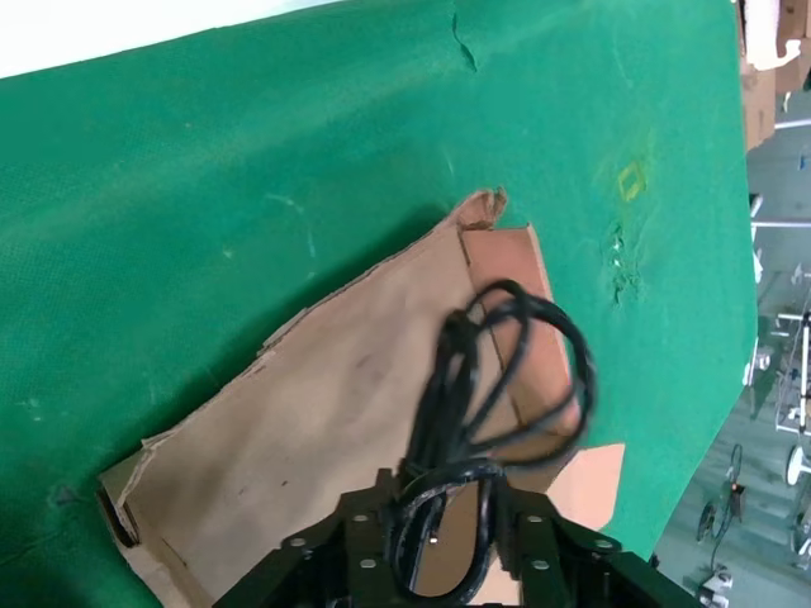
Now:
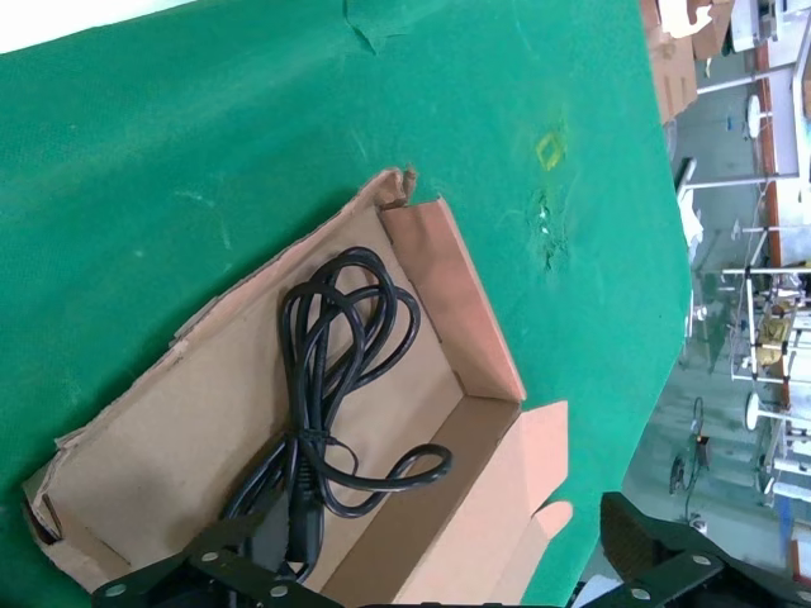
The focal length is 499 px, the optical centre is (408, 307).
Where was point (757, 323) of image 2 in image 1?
[809, 374]
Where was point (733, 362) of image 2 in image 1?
[778, 412]
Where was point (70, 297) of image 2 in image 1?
[162, 292]
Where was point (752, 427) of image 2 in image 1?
[792, 482]
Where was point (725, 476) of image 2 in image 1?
[758, 530]
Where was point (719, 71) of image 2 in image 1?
[797, 107]
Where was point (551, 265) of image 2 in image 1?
[619, 299]
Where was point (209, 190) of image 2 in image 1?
[302, 197]
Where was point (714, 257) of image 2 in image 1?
[769, 300]
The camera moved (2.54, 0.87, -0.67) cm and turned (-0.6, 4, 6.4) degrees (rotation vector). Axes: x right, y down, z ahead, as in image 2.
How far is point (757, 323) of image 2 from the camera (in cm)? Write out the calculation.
Same point in image 1: (809, 374)
Lens distortion: small
Corrected for the turn = (809, 374) rotated by (0.6, -4, -6.4) degrees = (759, 325)
Disparity in x = 759 − 757 = 2 px, too small to triangulate
Depth ≈ 398.9 cm
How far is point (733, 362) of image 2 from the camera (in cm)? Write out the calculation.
Same point in image 1: (778, 412)
Lens distortion: small
Corrected for the turn = (778, 412) rotated by (0.6, -4, -6.4) degrees = (735, 364)
Disparity in x = 735 − 733 = 2 px, too small to triangulate
Depth ≈ 414.0 cm
